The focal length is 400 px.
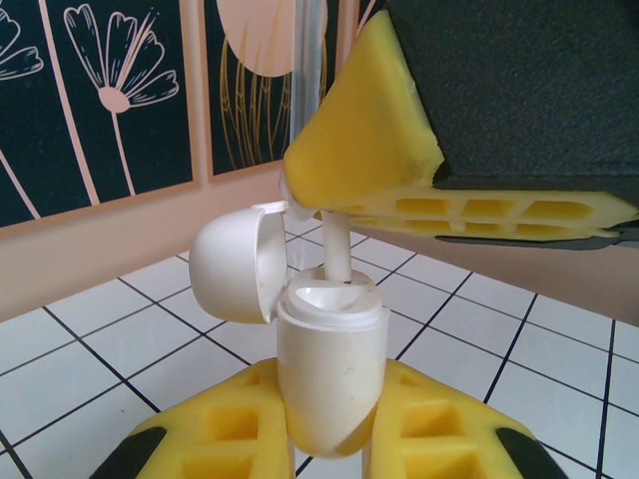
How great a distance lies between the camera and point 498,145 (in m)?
0.059

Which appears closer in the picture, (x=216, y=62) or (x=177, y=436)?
(x=177, y=436)

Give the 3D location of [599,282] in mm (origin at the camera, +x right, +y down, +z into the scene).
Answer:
(438, 64, 608)

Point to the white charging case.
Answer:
[329, 369]

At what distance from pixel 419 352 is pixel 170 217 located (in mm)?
438

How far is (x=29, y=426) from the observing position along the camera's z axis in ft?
1.139

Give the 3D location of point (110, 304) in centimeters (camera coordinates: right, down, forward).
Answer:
(-27.4, 8.3, 51.8)

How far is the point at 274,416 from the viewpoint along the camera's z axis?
6.8cm

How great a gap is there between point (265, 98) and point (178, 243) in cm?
31.5

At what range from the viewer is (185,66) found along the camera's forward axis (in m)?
0.590

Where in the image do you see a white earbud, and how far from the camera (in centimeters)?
(336,250), 8.6 centimeters

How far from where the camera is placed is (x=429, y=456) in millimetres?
59

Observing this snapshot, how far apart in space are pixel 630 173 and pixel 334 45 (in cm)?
78.6

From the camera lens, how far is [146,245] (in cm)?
62.2

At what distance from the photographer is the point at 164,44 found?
1.821ft

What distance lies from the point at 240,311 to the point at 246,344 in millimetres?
411

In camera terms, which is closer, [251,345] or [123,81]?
[251,345]

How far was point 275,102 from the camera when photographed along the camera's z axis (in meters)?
0.768

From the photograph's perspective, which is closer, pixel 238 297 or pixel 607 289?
pixel 238 297
